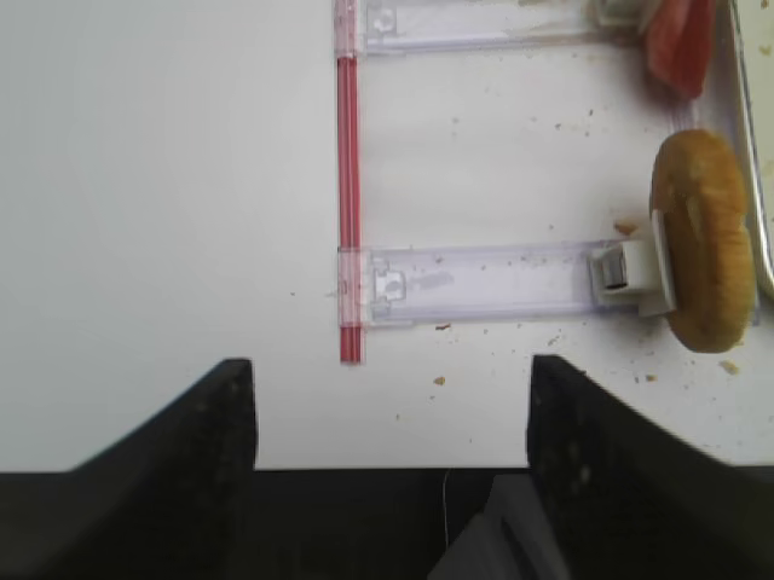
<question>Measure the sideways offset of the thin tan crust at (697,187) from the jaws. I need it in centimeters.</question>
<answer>10.6 cm right</answer>
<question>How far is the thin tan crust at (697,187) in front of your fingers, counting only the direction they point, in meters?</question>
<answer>Approximately 0.096 m</answer>
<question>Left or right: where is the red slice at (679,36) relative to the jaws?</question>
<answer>Right</answer>
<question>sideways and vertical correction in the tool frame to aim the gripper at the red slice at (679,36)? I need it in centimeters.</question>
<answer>12.4 cm right and 6.7 cm up</answer>
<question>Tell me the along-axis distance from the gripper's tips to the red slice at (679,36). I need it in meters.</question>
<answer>Approximately 0.167 m</answer>
